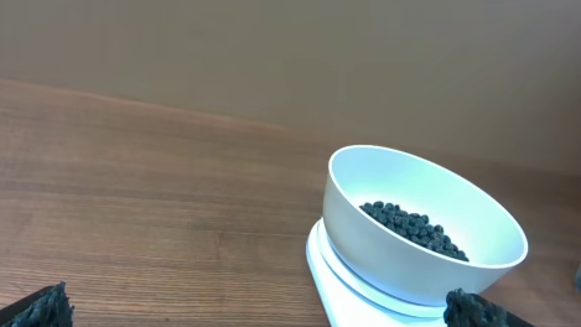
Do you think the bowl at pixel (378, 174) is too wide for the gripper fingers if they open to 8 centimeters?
Yes.
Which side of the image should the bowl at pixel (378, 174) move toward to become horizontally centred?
Left.
